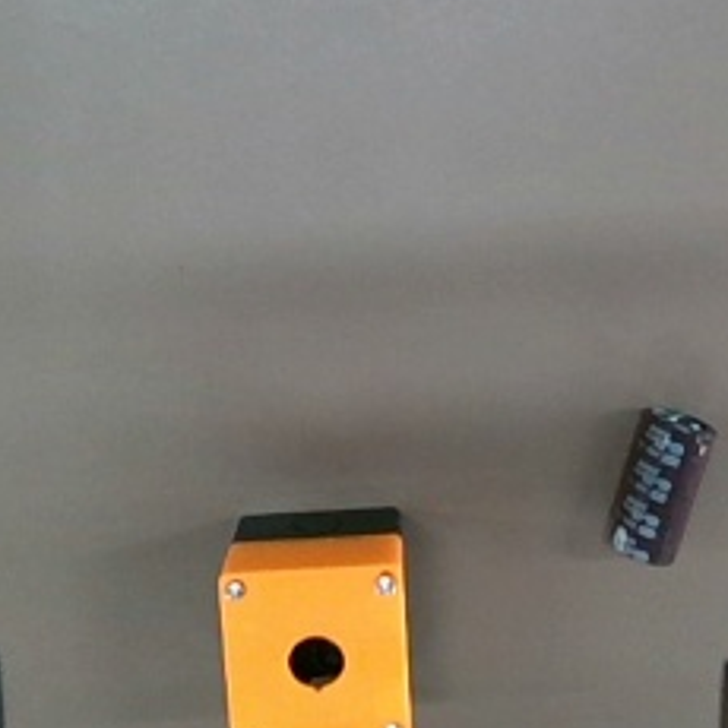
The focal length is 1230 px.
the small black cylinder real width (mm)	31
longest side of the small black cylinder (mm)	67
the small black cylinder depth value (mm)	514
